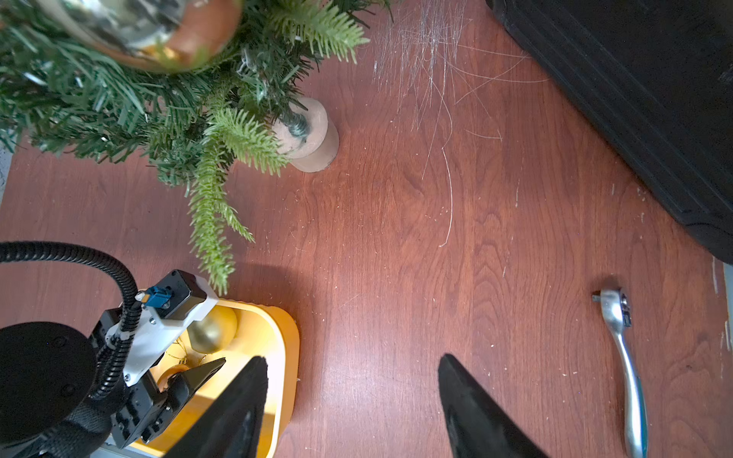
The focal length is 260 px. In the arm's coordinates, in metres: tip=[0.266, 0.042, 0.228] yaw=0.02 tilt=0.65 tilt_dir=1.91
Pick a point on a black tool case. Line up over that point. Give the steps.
Black tool case: at (637, 59)
Going straight down, the gripper lands at: (398, 300)
Error right in the picture: about 0.192 m
Error up in the picture: about 0.184 m
Picture right, in the arm's axes = (cos(yaw), sin(yaw)) = (cos(0.02), sin(0.02)) = (1.000, 0.020)
Picture up, in the arm's axes = (-sin(yaw), cos(yaw)) = (-0.020, 1.000)
Move = error right * picture right + error up * picture up = 0.192 * (1.000, 0.020) + 0.184 * (-0.020, 1.000) = (0.188, 0.188) m
Goal = tip + move = (0.266, 0.042) + (0.188, 0.188) = (0.454, 0.230) m
Length of the move = sqrt(0.188^2 + 0.188^2) = 0.266 m
Already lined up (within 0.02 m)? 0.266 >= 0.02, so no
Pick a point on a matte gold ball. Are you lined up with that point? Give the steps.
Matte gold ball: at (212, 333)
Going straight down, the gripper lands at: (398, 300)
Error right in the picture: about -0.232 m
Error up in the picture: about -0.043 m
Picture right, in the arm's axes = (cos(yaw), sin(yaw)) = (cos(0.02), sin(0.02)) = (1.000, 0.020)
Picture up, in the arm's axes = (-sin(yaw), cos(yaw)) = (-0.020, 1.000)
Move = error right * picture right + error up * picture up = -0.232 * (1.000, 0.020) + (-0.043) * (-0.020, 1.000) = (-0.231, -0.048) m
Goal = tip + move = (0.266, 0.042) + (-0.231, -0.048) = (0.035, -0.006) m
Length of the move = sqrt((-0.231)^2 + (-0.048)^2) = 0.236 m
Lined up (within 0.02 m)? 0.236 >= 0.02, so no
